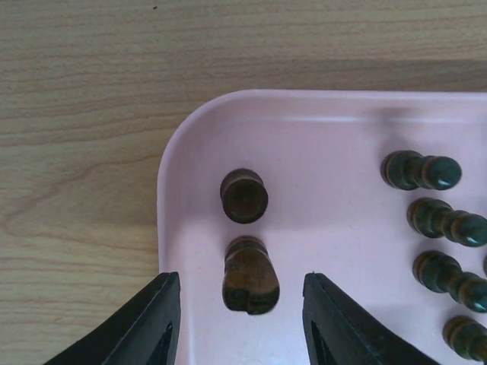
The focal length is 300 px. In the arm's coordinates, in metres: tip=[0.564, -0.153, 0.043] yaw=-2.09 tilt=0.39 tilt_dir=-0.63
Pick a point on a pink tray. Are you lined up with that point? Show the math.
Pink tray: at (316, 146)
Spot straight below the gripper: (242, 291)
Offset right in the picture ≈ 0.029 m
Offset up in the picture ≈ 0.048 m
Picture right, in the arm's axes = (cos(yaw), sin(yaw)) = (cos(-2.09), sin(-2.09)) = (-0.496, -0.868)
Picture up, in the arm's axes = (-sin(yaw), cos(yaw)) = (0.868, -0.496)
Move = offset right × picture right + offset up × picture up = 0.029 × (-0.496, -0.868) + 0.048 × (0.868, -0.496) = (0.027, -0.049) m
Target = tip + move = (0.564, -0.153) + (0.027, -0.049) = (0.591, -0.202) m
Length of the move = √(0.027² + (-0.049)²) = 0.056 m
Lined up (within 0.02 m)? 0.056 ≥ 0.02, so no
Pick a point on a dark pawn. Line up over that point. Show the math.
Dark pawn: at (408, 170)
Spot straight below the gripper: (242, 291)
Offset right in the picture ≈ 0.058 m
Offset up in the picture ≈ 0.039 m
Picture right, in the arm's axes = (cos(yaw), sin(yaw)) = (cos(-2.09), sin(-2.09)) = (-0.496, -0.868)
Picture up, in the arm's axes = (-sin(yaw), cos(yaw)) = (0.868, -0.496)
Move = offset right × picture right + offset up × picture up = 0.058 × (-0.496, -0.868) + 0.039 × (0.868, -0.496) = (0.005, -0.070) m
Target = tip + move = (0.564, -0.153) + (0.005, -0.070) = (0.569, -0.223) m
Length of the move = √(0.005² + (-0.070)²) = 0.070 m
Lined up before the move (within 0.02 m)? 0.070 ≥ 0.02, so no
